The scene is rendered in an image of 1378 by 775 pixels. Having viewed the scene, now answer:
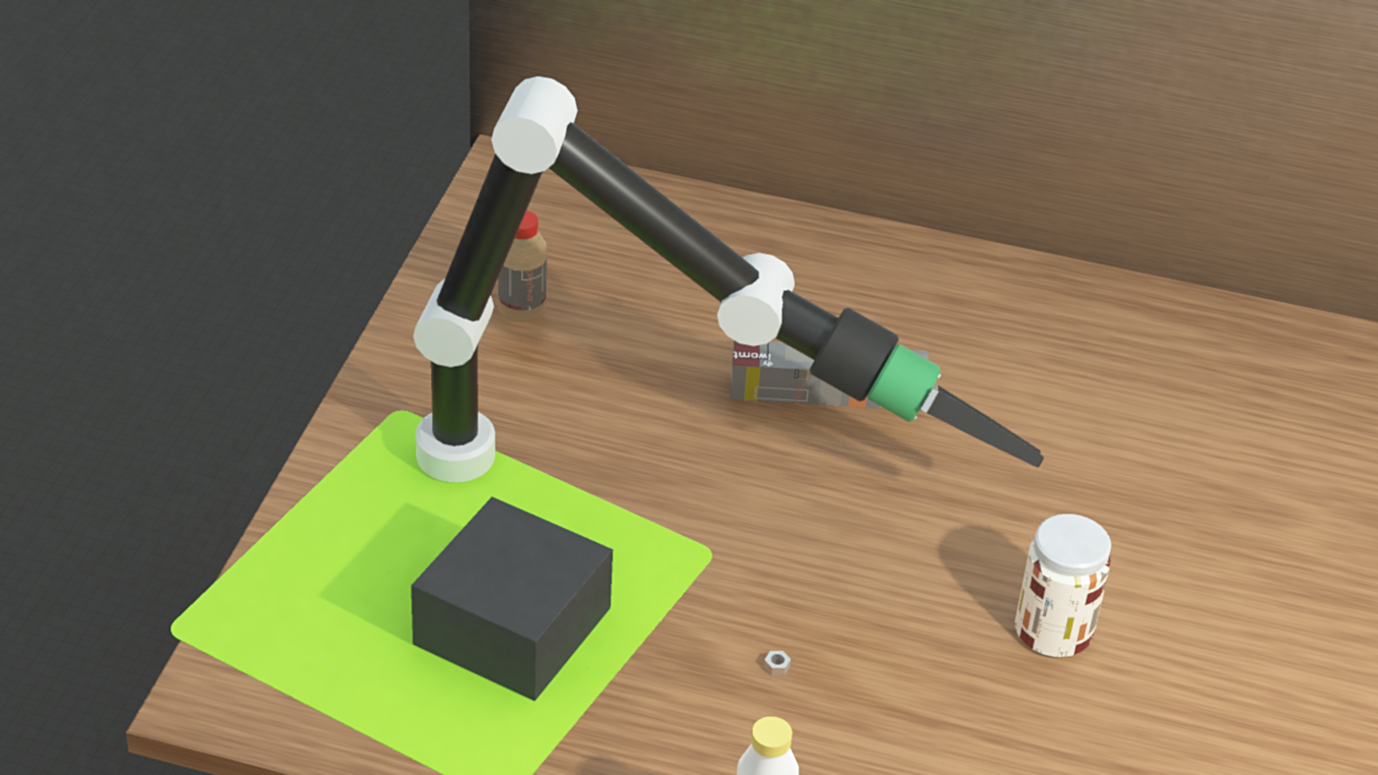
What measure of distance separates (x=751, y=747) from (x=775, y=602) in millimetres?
304

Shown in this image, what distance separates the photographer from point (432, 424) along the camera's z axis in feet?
7.531

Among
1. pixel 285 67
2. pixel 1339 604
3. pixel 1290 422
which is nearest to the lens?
pixel 1339 604

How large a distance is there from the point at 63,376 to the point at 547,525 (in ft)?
5.016

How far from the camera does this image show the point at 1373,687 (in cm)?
217.6

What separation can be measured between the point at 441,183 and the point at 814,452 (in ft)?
5.334

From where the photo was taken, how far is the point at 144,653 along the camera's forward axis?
311.8 centimetres

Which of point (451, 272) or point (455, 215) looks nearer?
point (451, 272)

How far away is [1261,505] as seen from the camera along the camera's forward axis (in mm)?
2341

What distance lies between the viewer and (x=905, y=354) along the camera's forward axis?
2.135m

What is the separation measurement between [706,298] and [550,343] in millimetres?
172

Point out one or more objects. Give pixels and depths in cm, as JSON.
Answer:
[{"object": "bottle", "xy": [525, 274], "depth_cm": 244.4}, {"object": "box", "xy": [512, 597], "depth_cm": 210.0}]

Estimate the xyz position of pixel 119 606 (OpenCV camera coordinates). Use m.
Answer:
(-0.720, 0.277, 3.175)

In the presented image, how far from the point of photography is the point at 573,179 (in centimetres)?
206.9

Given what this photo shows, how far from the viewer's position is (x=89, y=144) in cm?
389.3

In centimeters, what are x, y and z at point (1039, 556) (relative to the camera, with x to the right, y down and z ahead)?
(29.7, 14.3, 212.4)

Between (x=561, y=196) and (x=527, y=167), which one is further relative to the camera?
(x=561, y=196)

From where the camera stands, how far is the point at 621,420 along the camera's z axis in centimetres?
238.4
